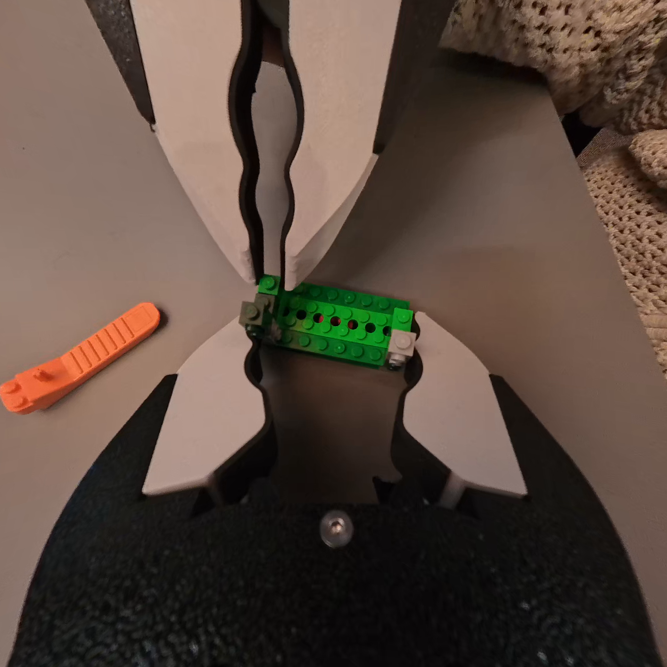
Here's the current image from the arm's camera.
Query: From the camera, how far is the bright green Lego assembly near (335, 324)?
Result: About 130 mm
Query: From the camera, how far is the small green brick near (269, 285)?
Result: About 109 mm
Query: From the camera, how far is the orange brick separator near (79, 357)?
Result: About 134 mm
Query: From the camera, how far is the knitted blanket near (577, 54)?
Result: About 166 mm
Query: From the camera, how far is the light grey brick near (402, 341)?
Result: About 92 mm
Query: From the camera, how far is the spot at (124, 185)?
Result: About 167 mm
